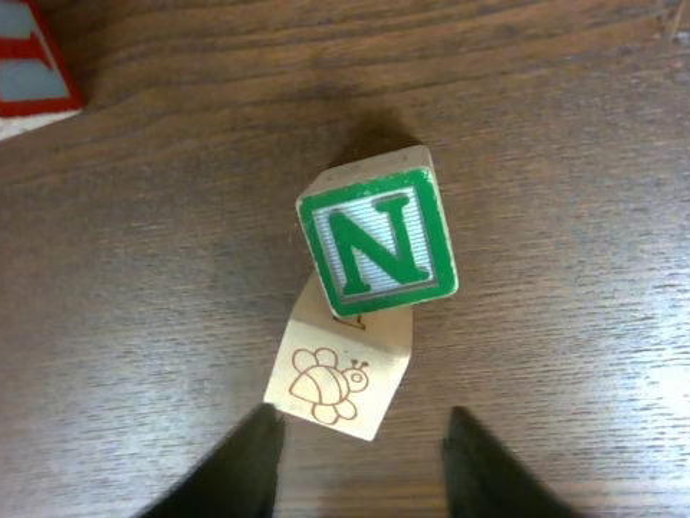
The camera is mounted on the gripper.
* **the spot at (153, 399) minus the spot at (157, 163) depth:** 32mm
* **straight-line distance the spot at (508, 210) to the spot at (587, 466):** 94mm
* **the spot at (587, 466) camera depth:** 151mm
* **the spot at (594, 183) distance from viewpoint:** 119mm
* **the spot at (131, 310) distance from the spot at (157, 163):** 51mm
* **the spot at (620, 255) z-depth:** 125mm
